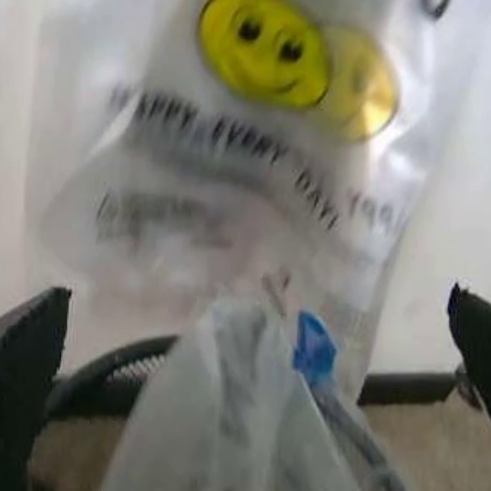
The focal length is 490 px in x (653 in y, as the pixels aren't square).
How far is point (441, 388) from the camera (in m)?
0.822
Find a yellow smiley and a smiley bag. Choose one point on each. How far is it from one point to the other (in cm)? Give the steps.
Yellow smiley: at (261, 44), depth: about 36.7 cm
Smiley bag: at (245, 100), depth: about 38.6 cm
Offset in the image plane: about 2.9 cm
Depth offset = 38.6 - 36.7 = 1.9 cm
Total distance = sqrt(offset in the image plane^2 + depth offset^2) = sqrt(2.9^2 + 1.9^2) = 3.5 cm
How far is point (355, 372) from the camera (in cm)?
39.6
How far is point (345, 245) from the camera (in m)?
0.366
